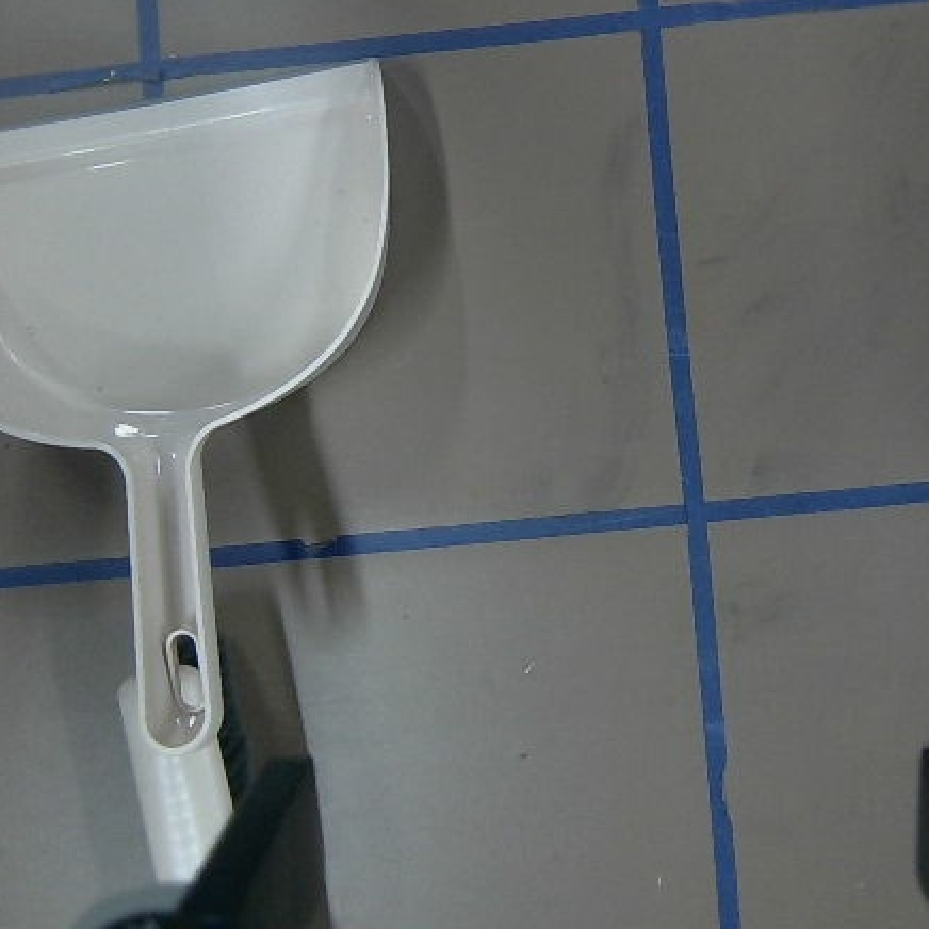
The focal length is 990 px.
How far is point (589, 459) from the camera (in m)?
0.473
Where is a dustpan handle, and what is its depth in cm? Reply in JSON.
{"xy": [169, 555], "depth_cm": 41.2}
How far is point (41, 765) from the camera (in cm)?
48.0
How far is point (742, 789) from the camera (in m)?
0.474
